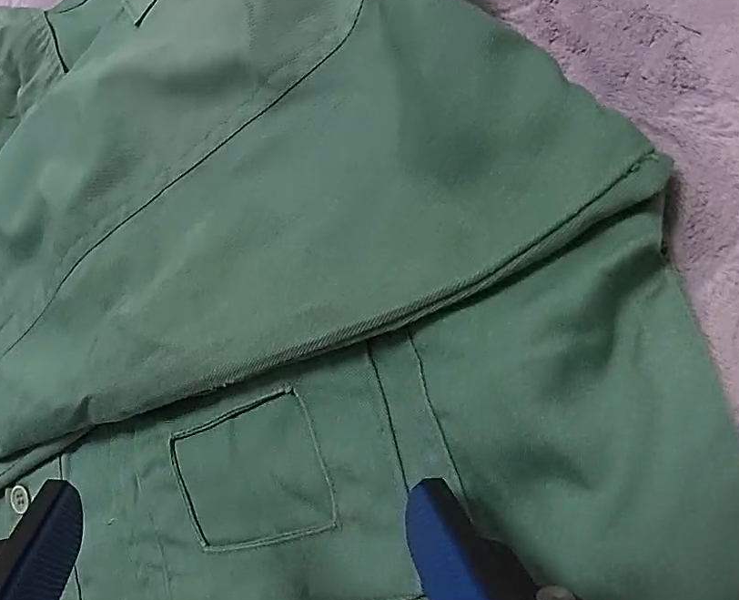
Input: Please tell me the depth of the surface at <143, 461> as seen from the camera. Give it in cm. Answer in JSON.
Output: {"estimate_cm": 18.4}
Input: distance camera the surface at <299, 339>
Give it in cm. Answer in JSON.
Output: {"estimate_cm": 14.8}
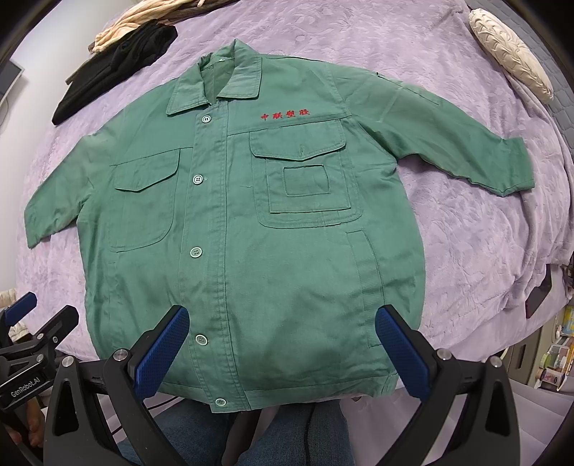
Input: Please tell me the depth of the surface at <175, 177> as seen from the camera. Give it in cm. Answer in JSON.
Output: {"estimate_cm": 29.0}
Input: distance camera the surface at <253, 148>
Give it in cm. Answer in JSON.
Output: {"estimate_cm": 28.8}
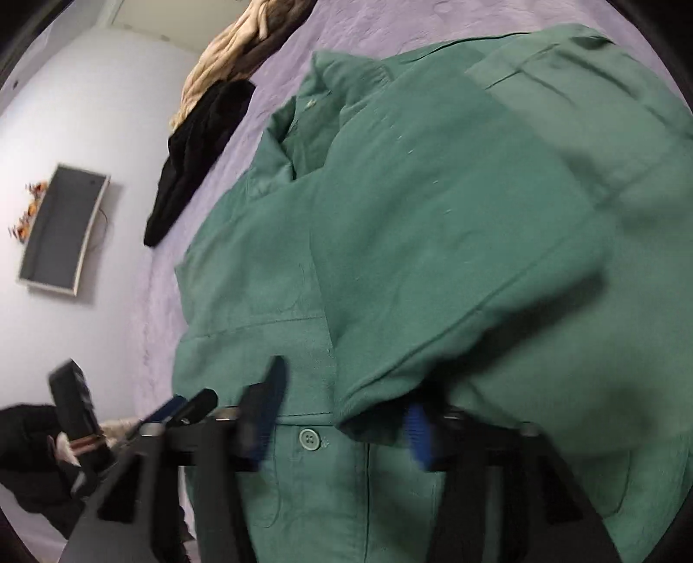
Input: Please tell me the depth of the surface at <129, 229> as seen from the camera. Give it in cm. Answer in JSON.
Output: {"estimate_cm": 116.2}
Input: distance camera the surface at <383, 474>
Give it in cm. Answer in JSON.
Output: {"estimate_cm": 10.9}
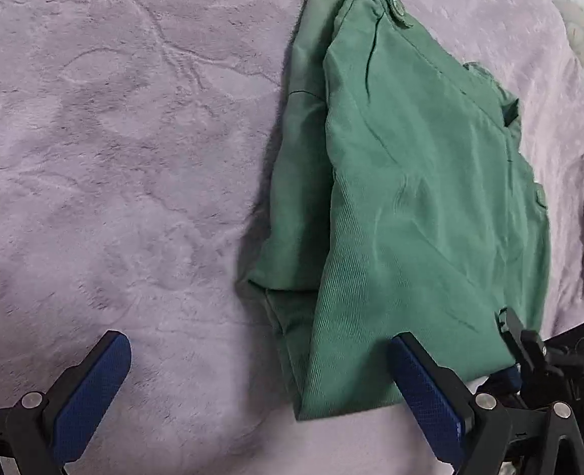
Input: Please tell me the depth of the surface at <60, 177> as seen from the camera. Give it in cm. Answer in JSON.
Output: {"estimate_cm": 8.8}
Input: distance camera the surface at <269, 364>
Give it in cm. Answer in JSON.
Output: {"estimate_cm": 12.9}
